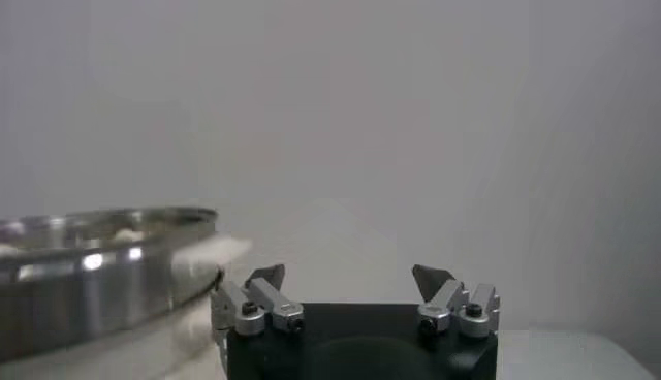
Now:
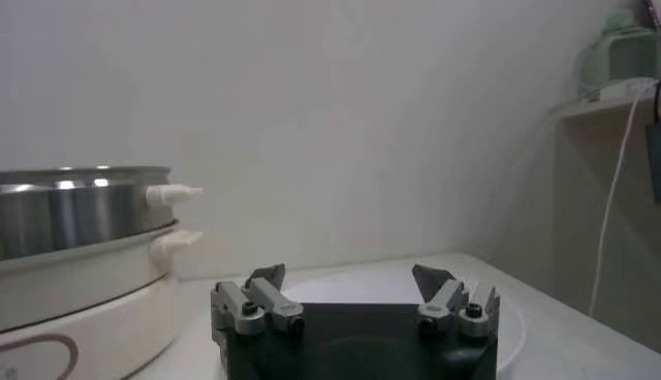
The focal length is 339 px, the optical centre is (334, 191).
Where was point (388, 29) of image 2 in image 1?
[525, 24]
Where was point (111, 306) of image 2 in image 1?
out of view
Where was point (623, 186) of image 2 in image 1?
out of view
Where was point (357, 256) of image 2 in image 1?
hidden
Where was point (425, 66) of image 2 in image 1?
[577, 75]
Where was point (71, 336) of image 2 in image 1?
out of view
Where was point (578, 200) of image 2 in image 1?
out of view
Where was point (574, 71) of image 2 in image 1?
out of view
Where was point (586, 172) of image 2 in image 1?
out of view
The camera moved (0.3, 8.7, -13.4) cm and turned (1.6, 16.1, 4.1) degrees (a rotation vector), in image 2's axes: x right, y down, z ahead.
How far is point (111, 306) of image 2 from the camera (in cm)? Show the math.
In image 1: out of view, so can't triangulate
Depth by eye ≈ 33.6 cm
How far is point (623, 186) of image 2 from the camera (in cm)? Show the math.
In image 1: out of view, so can't triangulate
Depth by eye ≈ 73.8 cm
